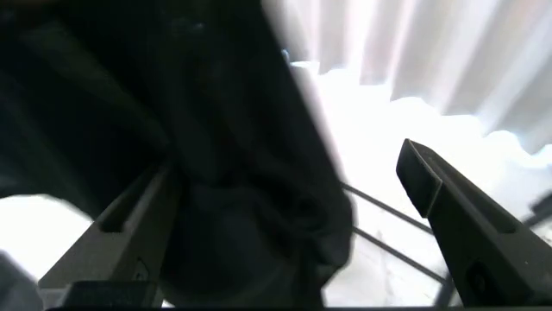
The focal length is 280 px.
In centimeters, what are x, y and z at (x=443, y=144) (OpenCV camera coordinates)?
(73.6, -4.8, 120.7)

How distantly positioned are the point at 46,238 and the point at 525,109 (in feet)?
6.340

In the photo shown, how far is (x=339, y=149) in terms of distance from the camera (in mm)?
1261

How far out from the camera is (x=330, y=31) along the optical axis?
1300 mm

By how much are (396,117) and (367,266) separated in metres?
0.710

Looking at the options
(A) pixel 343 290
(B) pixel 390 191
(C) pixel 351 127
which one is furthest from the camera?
(C) pixel 351 127

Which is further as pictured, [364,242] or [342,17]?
[342,17]

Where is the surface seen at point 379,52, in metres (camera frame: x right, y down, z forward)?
(0.461, -0.454, 1.217)

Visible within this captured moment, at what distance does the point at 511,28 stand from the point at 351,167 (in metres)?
0.699

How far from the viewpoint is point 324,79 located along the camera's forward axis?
4.938ft

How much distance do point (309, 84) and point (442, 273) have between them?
1.036 m

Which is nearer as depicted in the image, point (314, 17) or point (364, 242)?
point (364, 242)

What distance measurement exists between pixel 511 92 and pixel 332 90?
0.739 metres

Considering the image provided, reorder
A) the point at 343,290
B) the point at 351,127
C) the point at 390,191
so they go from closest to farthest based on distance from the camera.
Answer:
the point at 343,290, the point at 390,191, the point at 351,127

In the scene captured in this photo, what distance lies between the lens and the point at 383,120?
1.320 meters

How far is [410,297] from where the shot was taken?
90.1 centimetres

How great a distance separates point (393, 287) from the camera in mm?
924

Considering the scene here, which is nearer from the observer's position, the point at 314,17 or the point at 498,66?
the point at 498,66

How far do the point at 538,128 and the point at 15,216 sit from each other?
2170 mm

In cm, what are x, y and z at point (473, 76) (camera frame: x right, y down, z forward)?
(74.0, -29.5, 102.4)

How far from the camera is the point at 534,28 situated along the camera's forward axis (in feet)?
2.703

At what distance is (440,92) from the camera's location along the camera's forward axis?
1.155 meters

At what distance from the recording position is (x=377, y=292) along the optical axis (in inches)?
36.30
